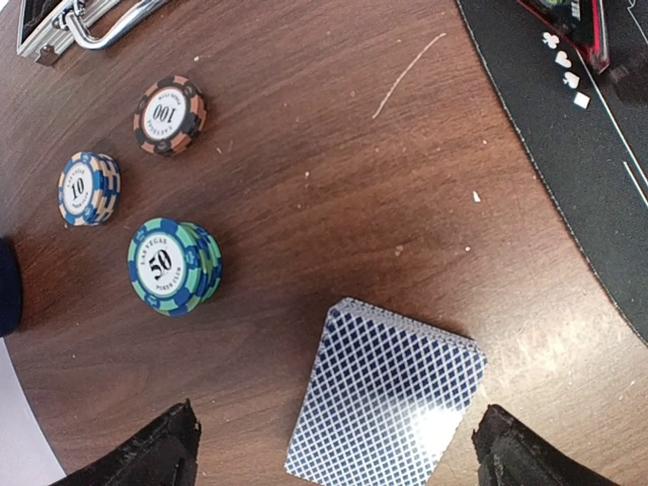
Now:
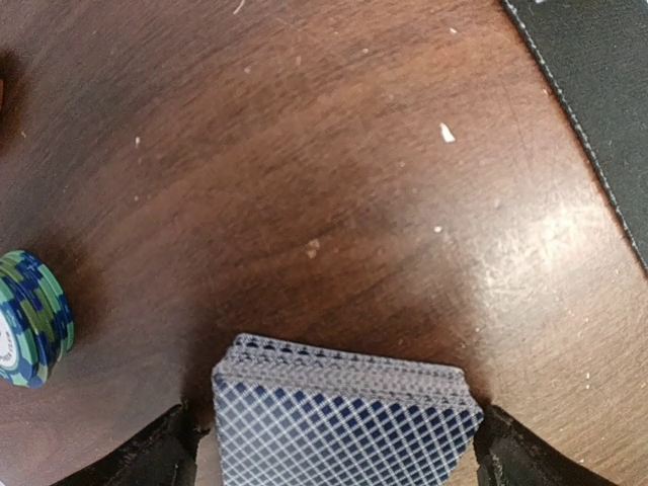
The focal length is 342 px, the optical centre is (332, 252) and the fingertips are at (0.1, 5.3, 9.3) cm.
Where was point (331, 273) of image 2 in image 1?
[406, 266]
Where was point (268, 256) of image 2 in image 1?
[373, 252]
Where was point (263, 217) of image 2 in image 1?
[374, 229]
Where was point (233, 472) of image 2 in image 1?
[322, 378]
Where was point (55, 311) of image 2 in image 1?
[214, 265]
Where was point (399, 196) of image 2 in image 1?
[448, 228]
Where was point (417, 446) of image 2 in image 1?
[445, 379]
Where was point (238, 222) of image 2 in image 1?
[359, 229]
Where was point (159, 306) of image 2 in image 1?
[295, 274]
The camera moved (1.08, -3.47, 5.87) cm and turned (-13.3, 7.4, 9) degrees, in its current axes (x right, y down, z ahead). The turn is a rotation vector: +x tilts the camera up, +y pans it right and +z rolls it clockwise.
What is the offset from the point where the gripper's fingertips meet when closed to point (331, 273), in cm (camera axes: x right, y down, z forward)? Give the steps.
Same point in image 1: (406, 266)
Lens distortion: small
Corrected for the turn = (406, 266) rotated by (13.3, -7.4, -9) degrees = (357, 178)
Parallax in y = 178 − 273 = -95 px
Pixels from centre = 178 − 252 = -74 px
Depth = (focal length × move down − pixels from centre × move ahead) / parallax = (342 × (-3.47) − (-74) × 5.87) / (-95) = (-1186.74 − (-434.38)) / (-95) = -752.36 / (-95) = 7.9 cm
Right of the camera = (x − centre x) × depth / focal length = (331 − 332) × 7.9 / 342 = 0.0 cm
Down from the camera = (y − centre y) × depth / focal length = (273 − 252) × 7.9 / 342 = 0.5 cm
Offset = (right, down, depth) − fingertips = (0.0, 0.5, 7.9) − (0.1, 5.3, 9.3) = (-0.1, -4.8, -1.4) cm
Would closing now pinch that exact spot? no
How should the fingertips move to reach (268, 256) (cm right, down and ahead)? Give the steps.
Same point in image 1: (373, 252)
Lens distortion: small
Corrected for the turn = (373, 252) rotated by (13.3, -7.4, -9) degrees = (322, 169)
Parallax in y = 169 − 256 = -87 px
Pixels from centre = 169 − 252 = -83 px
Depth = (focal length × move down − pixels from centre × move ahead) / parallax = (342 × (-3.47) − (-83) × 5.87) / (-87) = (-1186.74 − (-487.21)) / (-87) = -699.53 / (-87) = 8.0 cm
Right of the camera = (x − centre x) × depth / focal length = (268 − 332) × 8.0 / 342 = -1.5 cm
Down from the camera = (y − centre y) × depth / focal length = (256 − 252) × 8.0 / 342 = 0.1 cm
Offset = (right, down, depth) − fingertips = (-1.5, 0.1, 8.0) − (0.1, 5.3, 9.3) = (-1.6, -5.2, -1.3) cm
Would closing now pinch that exact spot? no
